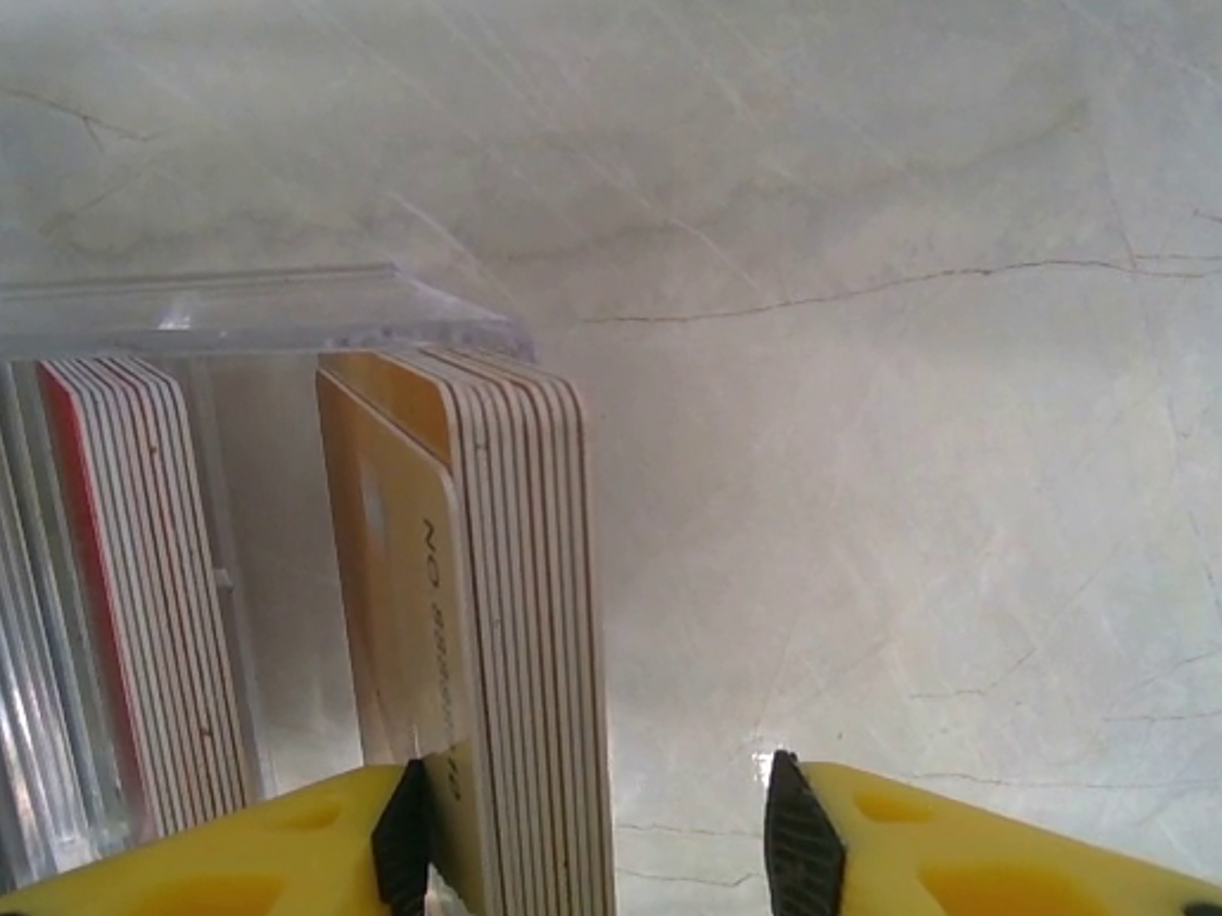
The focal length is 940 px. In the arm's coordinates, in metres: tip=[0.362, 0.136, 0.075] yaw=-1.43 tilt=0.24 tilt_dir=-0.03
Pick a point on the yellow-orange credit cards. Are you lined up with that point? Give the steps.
Yellow-orange credit cards: pixel (513, 601)
Where the gripper would land: (599, 813)
Offset right in the image ≈ -0.007 m
Offset up in the image ≈ 0.026 m
Image right, in the arm's axes = (cos(yaw), sin(yaw)) = (cos(-1.43), sin(-1.43)) = (0.140, -0.990)
Image up, in the arm's axes = (-sin(yaw), cos(yaw)) = (0.990, 0.140)
Move = offset right × image right + offset up × image up = -0.007 × (0.140, -0.990) + 0.026 × (0.990, 0.140) = (0.025, 0.011) m
New position = tip + move = (0.362, 0.136) + (0.025, 0.011) = (0.387, 0.147) m
Distance to move = √(0.025² + 0.011²) = 0.027 m
Lined up (within 0.02 m)? 0.027 ≥ 0.02, so no
